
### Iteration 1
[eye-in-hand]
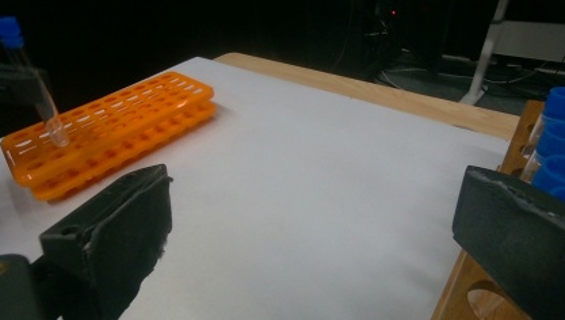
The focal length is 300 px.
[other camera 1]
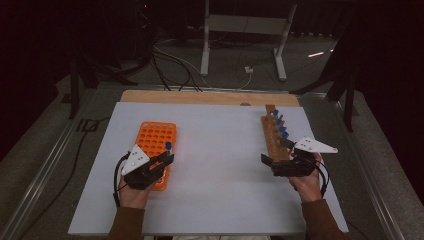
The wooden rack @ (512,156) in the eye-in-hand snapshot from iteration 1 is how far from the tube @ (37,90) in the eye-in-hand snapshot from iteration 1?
36.7 centimetres

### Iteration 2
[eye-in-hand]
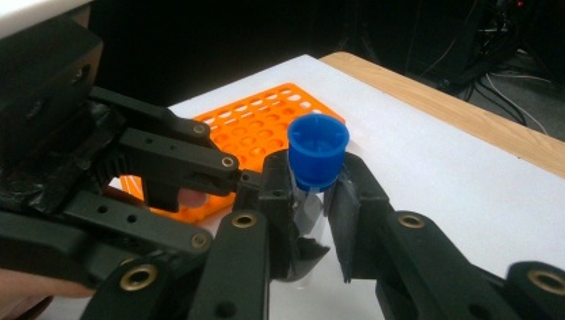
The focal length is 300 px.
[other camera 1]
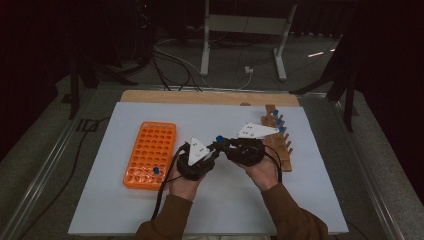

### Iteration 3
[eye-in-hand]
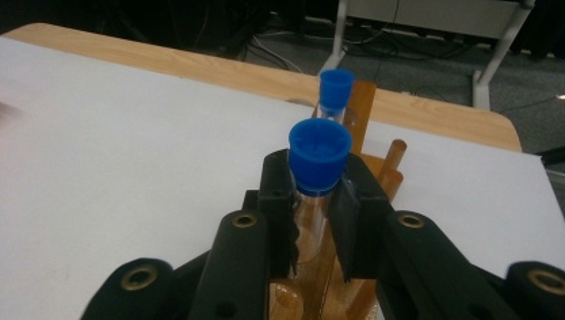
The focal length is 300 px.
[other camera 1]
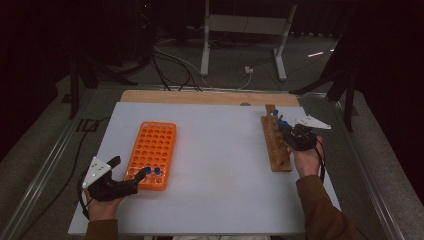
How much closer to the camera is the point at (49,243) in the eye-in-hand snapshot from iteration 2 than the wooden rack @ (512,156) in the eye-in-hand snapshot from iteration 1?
9.9 centimetres
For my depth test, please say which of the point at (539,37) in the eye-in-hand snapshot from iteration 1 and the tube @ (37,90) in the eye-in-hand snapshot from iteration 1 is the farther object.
the point at (539,37) in the eye-in-hand snapshot from iteration 1
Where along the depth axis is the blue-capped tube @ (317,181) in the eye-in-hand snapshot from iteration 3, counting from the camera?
8.1 centimetres
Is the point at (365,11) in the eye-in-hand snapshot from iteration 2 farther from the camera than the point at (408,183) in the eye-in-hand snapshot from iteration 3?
yes
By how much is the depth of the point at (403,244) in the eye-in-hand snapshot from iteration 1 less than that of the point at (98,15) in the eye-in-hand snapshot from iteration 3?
111.2 centimetres
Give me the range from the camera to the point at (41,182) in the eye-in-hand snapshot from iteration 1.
30.2 centimetres
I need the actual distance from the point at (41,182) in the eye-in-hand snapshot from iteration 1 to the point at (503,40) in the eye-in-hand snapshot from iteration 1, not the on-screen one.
175.5 centimetres
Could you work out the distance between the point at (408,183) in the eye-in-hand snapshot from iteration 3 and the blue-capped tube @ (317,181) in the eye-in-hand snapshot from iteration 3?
20.4 centimetres
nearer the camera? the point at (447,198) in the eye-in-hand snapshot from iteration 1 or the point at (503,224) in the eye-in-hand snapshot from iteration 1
the point at (503,224) in the eye-in-hand snapshot from iteration 1
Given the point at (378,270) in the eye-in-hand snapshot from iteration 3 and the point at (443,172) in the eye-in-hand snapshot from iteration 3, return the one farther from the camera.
the point at (443,172) in the eye-in-hand snapshot from iteration 3
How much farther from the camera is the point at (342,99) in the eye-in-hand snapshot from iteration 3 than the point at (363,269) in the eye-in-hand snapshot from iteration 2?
6.0 centimetres
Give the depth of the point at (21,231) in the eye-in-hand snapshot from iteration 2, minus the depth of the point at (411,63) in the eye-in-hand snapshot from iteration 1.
-191.8 centimetres
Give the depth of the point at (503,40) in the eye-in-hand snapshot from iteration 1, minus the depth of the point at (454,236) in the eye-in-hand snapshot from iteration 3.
113.8 centimetres
